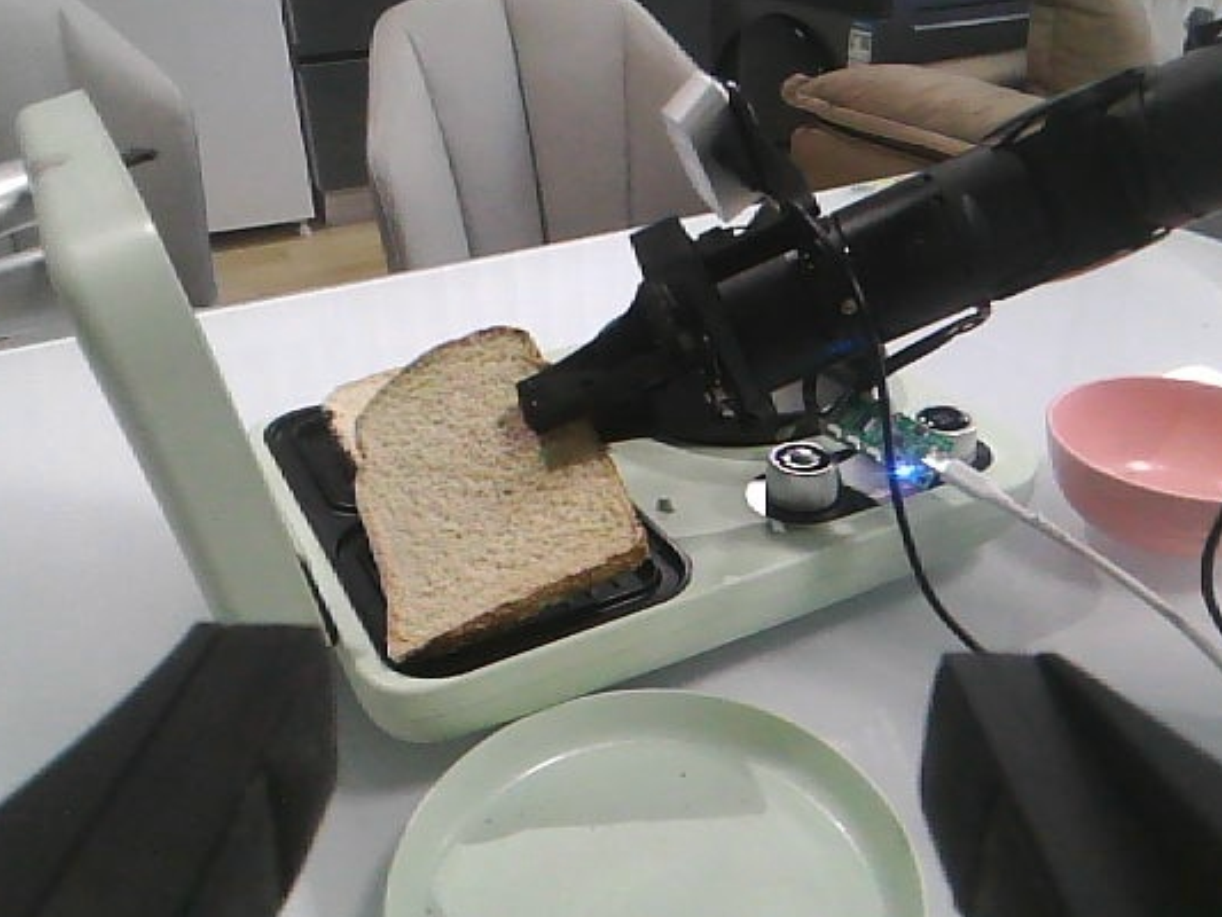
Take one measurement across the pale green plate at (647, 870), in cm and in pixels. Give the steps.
Actual size: about 18.2 cm
Opposite edges: (390, 871), (915, 871)
Size in pixels = 915 - 390 = 525 px
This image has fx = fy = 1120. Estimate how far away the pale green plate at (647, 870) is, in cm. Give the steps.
Distance from the camera = focal length * actual size / size in pixels = 1120 * 18.2 / 525 = 38.8 cm
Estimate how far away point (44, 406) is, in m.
0.750
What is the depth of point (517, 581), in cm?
43.5
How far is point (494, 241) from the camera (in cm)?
146.7
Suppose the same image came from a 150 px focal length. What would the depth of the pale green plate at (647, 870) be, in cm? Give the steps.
Distance from the camera = focal length * actual size / size in pixels = 150 * 18.2 / 525 = 5.2 cm
